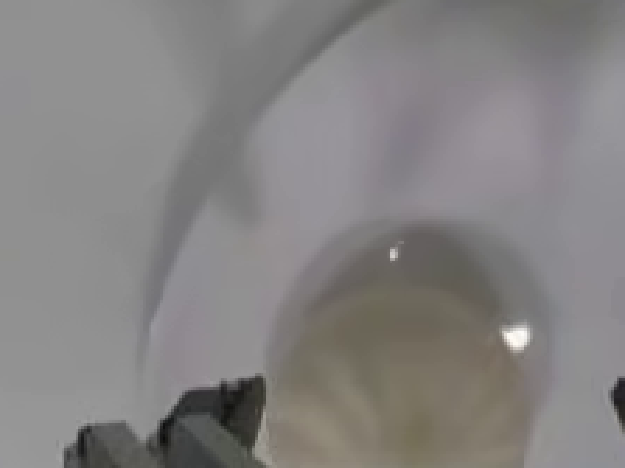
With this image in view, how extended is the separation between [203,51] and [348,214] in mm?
68

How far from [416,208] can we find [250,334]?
6.3cm

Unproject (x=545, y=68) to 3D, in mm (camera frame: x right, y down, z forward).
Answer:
(71, -50, 271)

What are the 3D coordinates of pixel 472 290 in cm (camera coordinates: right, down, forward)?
(5.1, 1.7, 28.7)

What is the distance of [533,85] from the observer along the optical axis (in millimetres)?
273

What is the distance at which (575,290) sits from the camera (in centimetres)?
28.7

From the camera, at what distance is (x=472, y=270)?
0.29m

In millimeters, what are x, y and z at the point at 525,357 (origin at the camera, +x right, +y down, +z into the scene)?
(69, 39, 291)

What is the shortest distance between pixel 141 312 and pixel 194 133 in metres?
0.06

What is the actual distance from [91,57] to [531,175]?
0.14 meters

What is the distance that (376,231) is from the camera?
0.927 ft

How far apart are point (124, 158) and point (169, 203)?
20 millimetres

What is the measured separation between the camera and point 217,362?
0.28m

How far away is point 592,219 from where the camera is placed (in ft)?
0.93

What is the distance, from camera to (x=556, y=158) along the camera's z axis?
0.28 meters

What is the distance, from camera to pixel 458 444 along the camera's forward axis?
284 millimetres

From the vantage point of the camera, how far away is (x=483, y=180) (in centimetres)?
28.1

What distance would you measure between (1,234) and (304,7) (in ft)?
0.39
